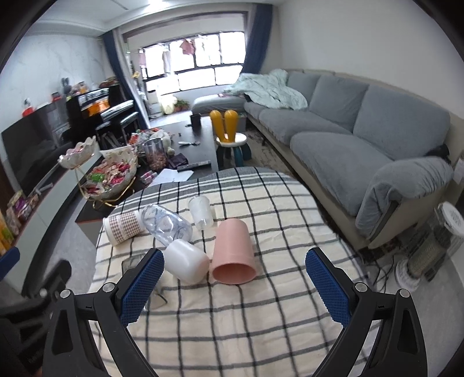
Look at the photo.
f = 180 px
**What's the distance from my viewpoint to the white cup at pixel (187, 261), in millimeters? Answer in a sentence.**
The white cup at pixel (187, 261) sits 270 millimeters from the camera.

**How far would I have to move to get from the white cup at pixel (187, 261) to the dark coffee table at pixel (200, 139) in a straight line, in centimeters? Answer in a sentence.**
The distance separating the white cup at pixel (187, 261) and the dark coffee table at pixel (200, 139) is roughly 97.3 centimeters.

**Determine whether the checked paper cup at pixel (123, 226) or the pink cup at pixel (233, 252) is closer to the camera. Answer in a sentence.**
When the checked paper cup at pixel (123, 226) and the pink cup at pixel (233, 252) are compared by distance to the camera, the closer is the pink cup.

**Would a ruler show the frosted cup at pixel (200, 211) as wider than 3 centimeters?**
yep

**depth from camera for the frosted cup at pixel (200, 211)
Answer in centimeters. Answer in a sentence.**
The distance between the lens and the frosted cup at pixel (200, 211) is 38.3 centimeters.

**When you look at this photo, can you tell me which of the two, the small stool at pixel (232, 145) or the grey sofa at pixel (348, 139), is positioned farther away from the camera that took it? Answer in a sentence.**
Of the small stool at pixel (232, 145) and the grey sofa at pixel (348, 139), the more distant from the viewpoint is the small stool.

